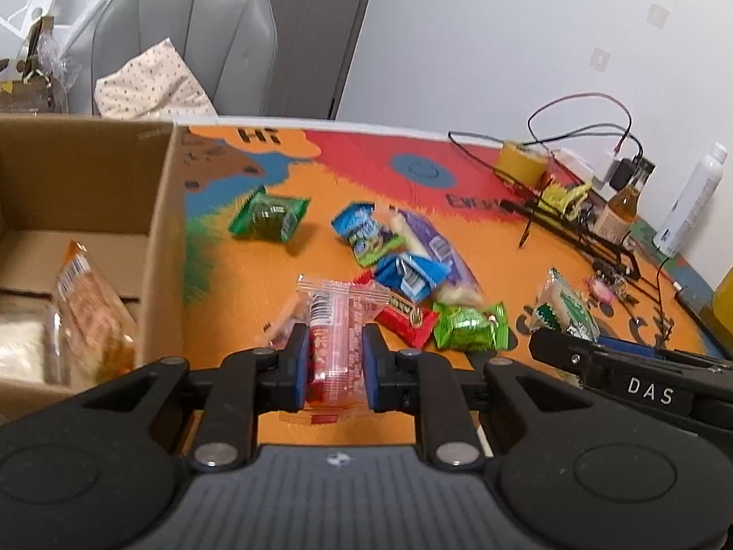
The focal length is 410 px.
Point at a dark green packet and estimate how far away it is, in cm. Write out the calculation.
Position in the image: (265, 215)
Edges: (239, 209), (298, 225)
Size in pixels = sqrt((298 - 239)^2 + (225 - 209)^2) = 61 px
Physical size: about 5.3 cm
Depth = focal length * physical size / size in pixels = 410 * 5.3 / 61 = 35.6 cm
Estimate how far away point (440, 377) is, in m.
0.092
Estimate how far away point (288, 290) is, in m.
0.308
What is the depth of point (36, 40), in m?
1.168
